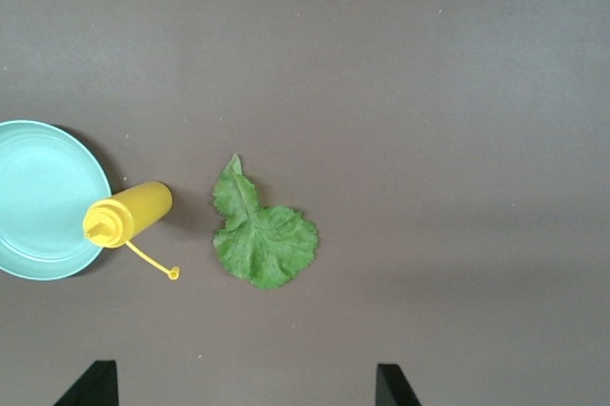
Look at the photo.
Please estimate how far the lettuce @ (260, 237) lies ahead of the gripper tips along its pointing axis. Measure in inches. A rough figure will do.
15
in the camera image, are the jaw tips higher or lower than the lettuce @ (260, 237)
lower
